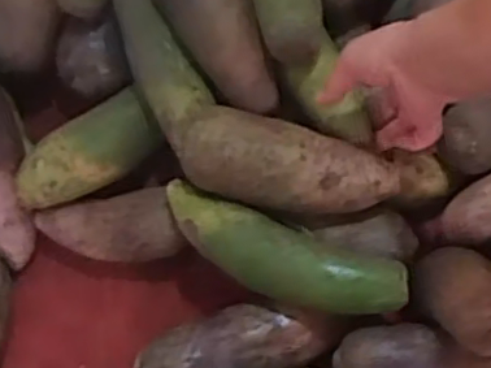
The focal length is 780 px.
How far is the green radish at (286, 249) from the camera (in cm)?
59.8
